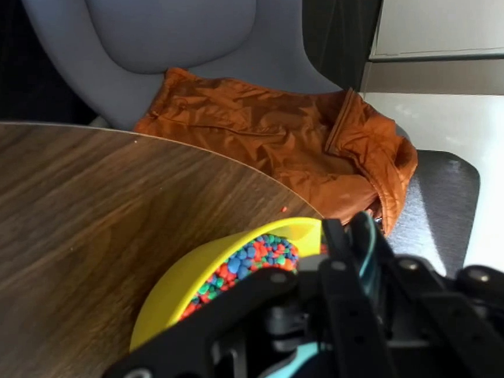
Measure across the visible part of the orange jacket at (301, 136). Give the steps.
Physical size ≈ 57.1 cm
Endpoints: (165, 75), (407, 185)
Size in the image = sqrt((407 - 165)^2 + (185 - 75)^2) = 266 px
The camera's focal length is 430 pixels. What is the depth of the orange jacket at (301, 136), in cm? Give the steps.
Distance from the camera = focal length * physical size / size in the image = 430 * 57.1 / 266 = 92.3 cm
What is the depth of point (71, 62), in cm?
77.0
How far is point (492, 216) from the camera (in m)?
1.746
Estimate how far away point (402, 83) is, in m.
2.058
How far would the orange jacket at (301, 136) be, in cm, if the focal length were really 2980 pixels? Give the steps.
Distance from the camera = focal length * physical size / size in the image = 2980 * 57.1 / 266 = 639.7 cm
